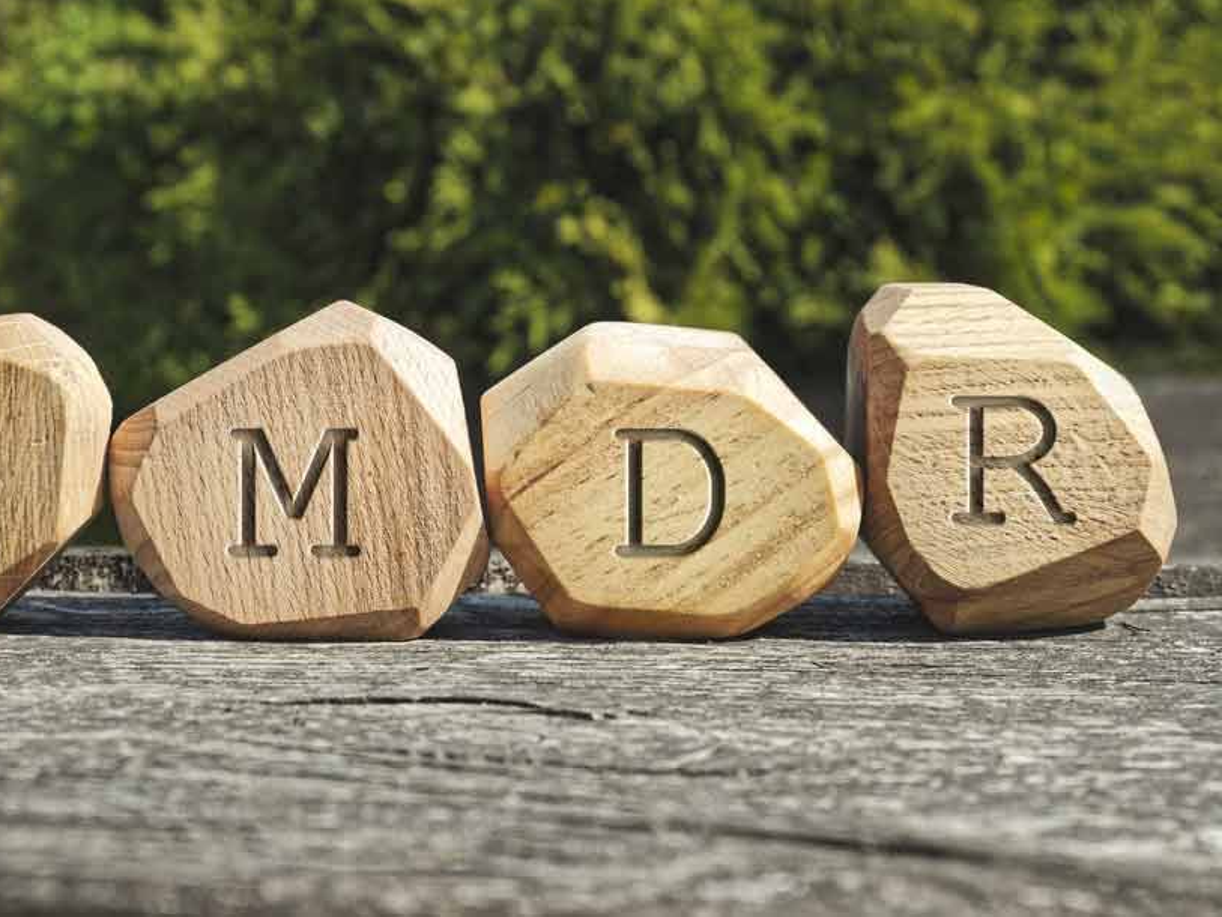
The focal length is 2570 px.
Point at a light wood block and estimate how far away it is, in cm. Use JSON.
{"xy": [308, 486], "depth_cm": 36.5}
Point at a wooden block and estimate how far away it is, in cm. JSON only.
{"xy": [662, 483], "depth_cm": 36.6}
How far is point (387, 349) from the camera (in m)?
0.37
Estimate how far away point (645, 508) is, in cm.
36.6
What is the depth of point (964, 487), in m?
0.37
